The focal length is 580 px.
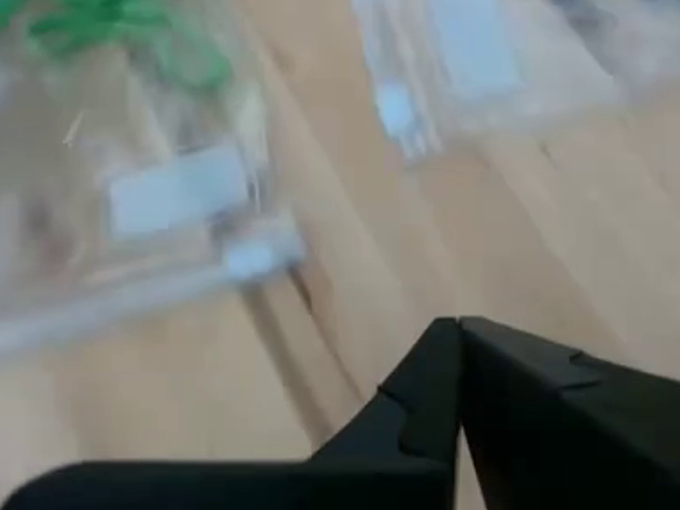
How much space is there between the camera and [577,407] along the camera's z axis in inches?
2.29

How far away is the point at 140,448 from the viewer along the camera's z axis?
179 mm

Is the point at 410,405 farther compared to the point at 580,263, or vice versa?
the point at 580,263

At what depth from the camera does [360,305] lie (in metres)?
0.172

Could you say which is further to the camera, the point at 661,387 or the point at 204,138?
the point at 204,138

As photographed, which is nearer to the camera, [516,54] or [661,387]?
[661,387]

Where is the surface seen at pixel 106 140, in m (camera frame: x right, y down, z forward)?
(-0.077, -0.039, 0.202)

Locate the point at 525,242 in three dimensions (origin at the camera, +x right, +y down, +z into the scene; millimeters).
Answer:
(54, -4, 164)

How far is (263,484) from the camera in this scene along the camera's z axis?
0.119ft

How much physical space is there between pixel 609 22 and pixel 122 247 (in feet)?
0.555

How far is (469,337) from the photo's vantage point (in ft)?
0.307

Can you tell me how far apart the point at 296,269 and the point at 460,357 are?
98mm

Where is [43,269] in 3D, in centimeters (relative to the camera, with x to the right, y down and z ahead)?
(-9.5, 0.4, 19.8)

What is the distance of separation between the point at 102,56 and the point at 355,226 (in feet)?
0.363

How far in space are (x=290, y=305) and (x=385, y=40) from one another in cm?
9.0

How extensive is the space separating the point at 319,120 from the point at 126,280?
79mm

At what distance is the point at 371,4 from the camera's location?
19.0 cm

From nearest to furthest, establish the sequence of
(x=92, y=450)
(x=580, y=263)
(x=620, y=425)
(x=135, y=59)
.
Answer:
(x=620, y=425) < (x=580, y=263) < (x=92, y=450) < (x=135, y=59)

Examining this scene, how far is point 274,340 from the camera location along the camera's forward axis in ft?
0.576

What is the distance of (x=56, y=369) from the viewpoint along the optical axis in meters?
0.190

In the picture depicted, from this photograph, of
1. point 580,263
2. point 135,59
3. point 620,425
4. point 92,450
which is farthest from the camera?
point 135,59

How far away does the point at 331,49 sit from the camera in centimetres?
19.0

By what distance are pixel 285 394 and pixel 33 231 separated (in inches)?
4.02
